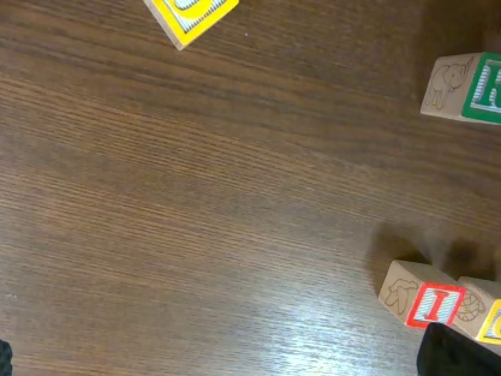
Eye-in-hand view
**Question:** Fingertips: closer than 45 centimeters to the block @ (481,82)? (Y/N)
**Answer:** Y.

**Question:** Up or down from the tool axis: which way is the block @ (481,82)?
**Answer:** Up.

